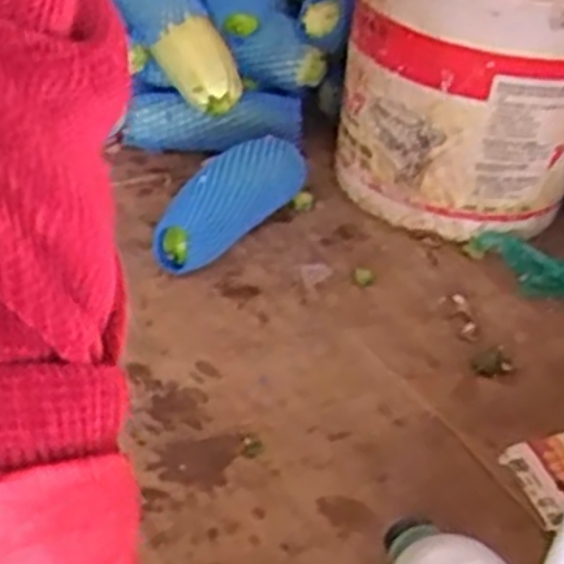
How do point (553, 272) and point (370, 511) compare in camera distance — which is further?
point (553, 272)

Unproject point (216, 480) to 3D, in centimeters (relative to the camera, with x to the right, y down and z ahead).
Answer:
(-4.0, 12.3, 61.2)

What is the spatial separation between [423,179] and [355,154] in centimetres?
8.0

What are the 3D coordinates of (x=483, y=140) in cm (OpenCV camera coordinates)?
(16.8, -11.8, 83.8)

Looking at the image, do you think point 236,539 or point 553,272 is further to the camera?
point 553,272

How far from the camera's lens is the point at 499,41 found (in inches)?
30.87

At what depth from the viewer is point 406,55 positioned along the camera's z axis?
0.835 meters

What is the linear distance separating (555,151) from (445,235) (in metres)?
0.117

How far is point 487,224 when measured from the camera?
882 mm

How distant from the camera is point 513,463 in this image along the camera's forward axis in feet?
2.159

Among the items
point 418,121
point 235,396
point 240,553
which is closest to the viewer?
point 240,553

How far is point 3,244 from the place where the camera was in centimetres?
27.3

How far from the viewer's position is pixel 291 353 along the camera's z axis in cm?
73.6

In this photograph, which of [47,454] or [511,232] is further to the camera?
[511,232]

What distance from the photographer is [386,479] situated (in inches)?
25.28

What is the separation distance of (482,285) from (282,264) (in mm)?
165

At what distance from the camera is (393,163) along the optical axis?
0.873 metres

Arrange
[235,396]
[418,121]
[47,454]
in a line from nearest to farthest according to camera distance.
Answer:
[47,454]
[235,396]
[418,121]

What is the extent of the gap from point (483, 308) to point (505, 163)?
5.28 inches

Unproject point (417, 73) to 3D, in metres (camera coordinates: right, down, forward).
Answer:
(0.112, -0.173, 0.831)

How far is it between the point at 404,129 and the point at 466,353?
208 mm

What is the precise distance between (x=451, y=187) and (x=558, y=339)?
160 mm

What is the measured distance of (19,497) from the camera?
0.933 feet
